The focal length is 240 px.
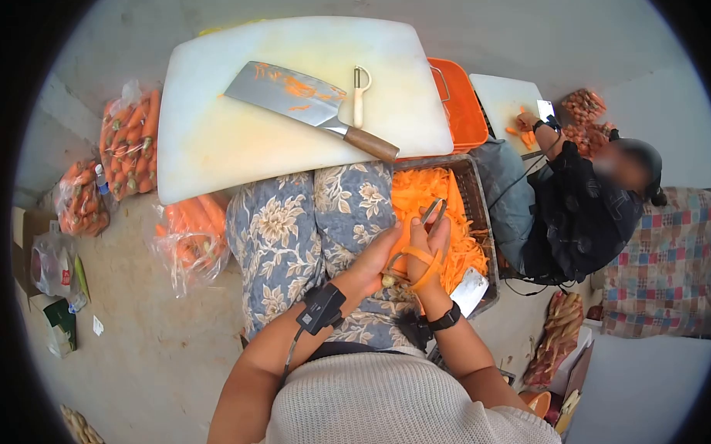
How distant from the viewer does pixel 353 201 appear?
1.304 feet

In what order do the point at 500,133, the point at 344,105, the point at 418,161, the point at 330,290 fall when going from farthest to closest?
the point at 500,133 > the point at 418,161 > the point at 344,105 > the point at 330,290

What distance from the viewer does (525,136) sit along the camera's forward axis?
2.425ft

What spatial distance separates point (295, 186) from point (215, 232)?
0.30 meters

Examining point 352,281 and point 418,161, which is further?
point 418,161

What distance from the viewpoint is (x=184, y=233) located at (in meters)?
0.45

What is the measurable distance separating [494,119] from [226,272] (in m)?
1.09

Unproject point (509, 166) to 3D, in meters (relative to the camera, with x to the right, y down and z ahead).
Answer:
(0.473, -0.181, 0.607)

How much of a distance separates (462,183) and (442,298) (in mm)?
500

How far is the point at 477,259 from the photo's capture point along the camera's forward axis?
26.69 inches

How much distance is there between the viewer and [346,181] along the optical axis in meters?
0.40

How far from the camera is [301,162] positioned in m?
0.35

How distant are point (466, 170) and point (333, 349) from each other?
2.086ft

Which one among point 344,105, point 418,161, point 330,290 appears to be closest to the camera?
point 330,290

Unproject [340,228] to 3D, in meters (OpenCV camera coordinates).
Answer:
(-0.025, 0.011, 0.403)

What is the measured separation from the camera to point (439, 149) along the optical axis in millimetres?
415

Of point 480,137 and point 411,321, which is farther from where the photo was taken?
point 480,137

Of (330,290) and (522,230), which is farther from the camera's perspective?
(522,230)

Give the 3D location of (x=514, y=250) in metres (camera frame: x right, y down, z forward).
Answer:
(0.562, 0.095, 0.703)

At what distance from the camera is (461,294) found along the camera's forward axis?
63.8 centimetres

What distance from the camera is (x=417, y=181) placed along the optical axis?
25.44 inches

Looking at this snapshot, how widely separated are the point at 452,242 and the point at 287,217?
1.652 ft

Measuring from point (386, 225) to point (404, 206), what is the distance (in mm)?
167
